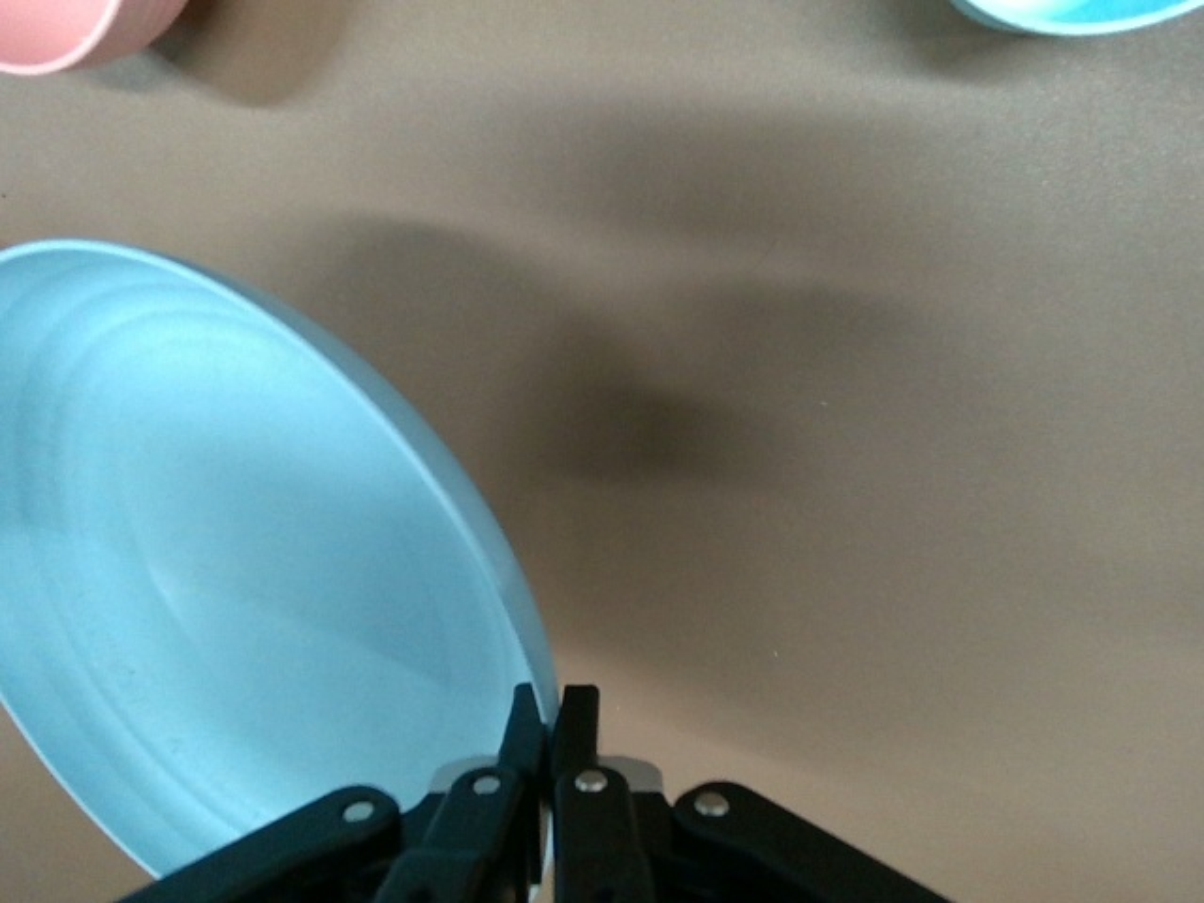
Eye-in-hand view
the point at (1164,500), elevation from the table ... 0.0 centimeters
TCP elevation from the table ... 14.4 centimeters
